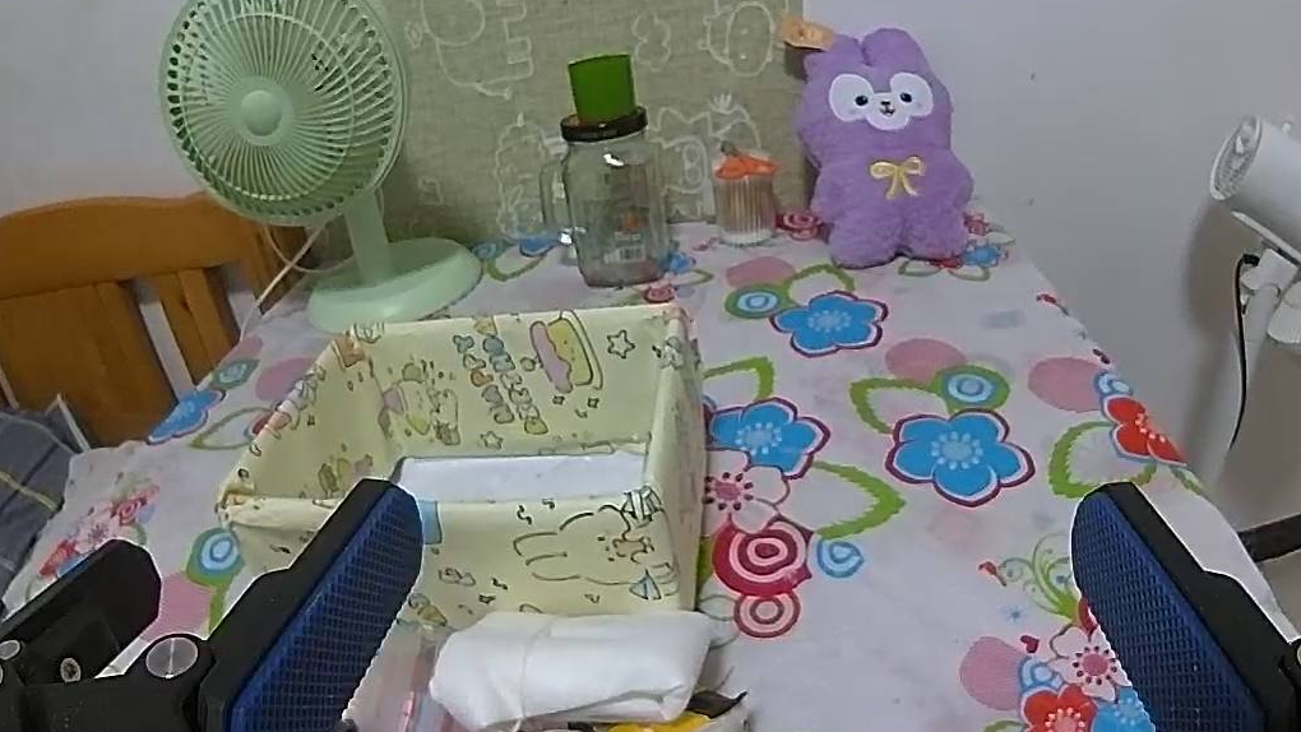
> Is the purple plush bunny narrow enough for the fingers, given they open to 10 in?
yes
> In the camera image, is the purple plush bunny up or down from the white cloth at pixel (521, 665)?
up
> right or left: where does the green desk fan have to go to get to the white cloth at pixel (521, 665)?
right
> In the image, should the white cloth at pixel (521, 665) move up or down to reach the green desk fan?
up
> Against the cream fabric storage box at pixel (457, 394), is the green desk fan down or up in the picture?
up
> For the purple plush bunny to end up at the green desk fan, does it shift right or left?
left
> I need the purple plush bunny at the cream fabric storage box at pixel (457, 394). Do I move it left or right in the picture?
left
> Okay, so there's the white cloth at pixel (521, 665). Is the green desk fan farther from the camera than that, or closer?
farther
